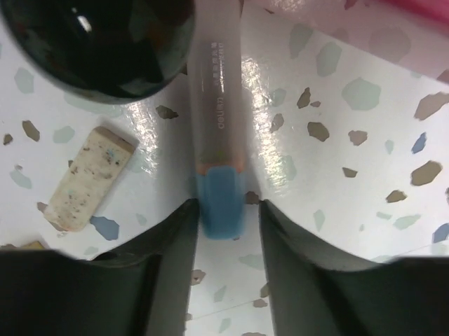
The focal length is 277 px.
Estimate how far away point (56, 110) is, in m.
0.128
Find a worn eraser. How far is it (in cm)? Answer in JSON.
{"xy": [87, 179], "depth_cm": 13.1}
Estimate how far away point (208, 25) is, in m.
0.107
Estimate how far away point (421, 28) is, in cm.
12.9
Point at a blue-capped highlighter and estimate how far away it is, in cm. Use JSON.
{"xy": [219, 105], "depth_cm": 12.1}
